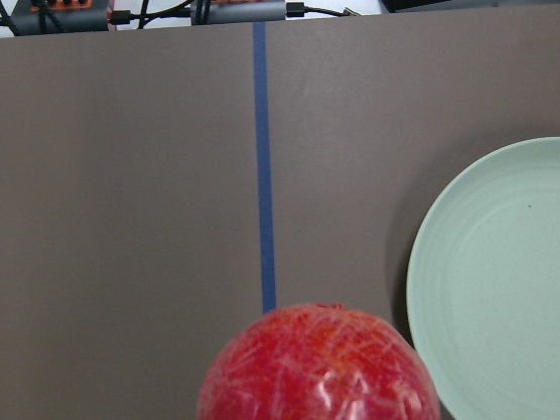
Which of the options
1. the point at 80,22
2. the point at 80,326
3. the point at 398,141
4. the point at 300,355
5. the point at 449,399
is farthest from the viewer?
the point at 80,22

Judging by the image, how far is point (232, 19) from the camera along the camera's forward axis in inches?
17.48

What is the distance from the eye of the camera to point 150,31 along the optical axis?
1.231 ft

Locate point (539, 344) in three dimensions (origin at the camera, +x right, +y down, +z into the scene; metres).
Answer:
(0.187, 0.098, 0.337)

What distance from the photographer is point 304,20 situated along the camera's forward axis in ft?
1.248

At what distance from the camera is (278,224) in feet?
1.153

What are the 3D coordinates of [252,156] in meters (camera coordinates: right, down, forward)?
(-0.022, -0.041, 0.360)

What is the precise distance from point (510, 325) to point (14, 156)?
392 millimetres

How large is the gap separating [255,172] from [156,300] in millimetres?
120

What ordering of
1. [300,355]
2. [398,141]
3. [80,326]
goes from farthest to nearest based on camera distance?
[398,141]
[80,326]
[300,355]

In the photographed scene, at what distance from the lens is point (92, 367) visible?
1.086 ft

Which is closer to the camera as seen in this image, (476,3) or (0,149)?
(0,149)

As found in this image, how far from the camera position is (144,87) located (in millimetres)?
367

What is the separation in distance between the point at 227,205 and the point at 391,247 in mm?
128

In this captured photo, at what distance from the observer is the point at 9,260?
0.342m

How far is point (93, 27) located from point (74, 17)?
0.020 meters

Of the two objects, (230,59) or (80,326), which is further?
(230,59)

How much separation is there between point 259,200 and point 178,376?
0.140 m

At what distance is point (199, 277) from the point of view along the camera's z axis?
0.343m

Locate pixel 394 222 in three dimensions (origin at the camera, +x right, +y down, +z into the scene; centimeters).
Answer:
(8.7, 0.9, 35.3)

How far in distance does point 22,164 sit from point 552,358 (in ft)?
1.373

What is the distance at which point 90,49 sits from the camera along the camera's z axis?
0.371 meters

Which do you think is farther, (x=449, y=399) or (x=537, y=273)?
(x=537, y=273)
